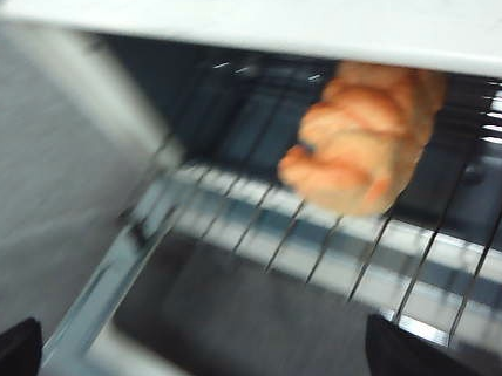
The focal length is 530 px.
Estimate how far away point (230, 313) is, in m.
0.355
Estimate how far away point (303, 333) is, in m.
0.329
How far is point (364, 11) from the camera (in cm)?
16.4
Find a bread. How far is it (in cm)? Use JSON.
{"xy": [364, 151], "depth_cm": 23.7}
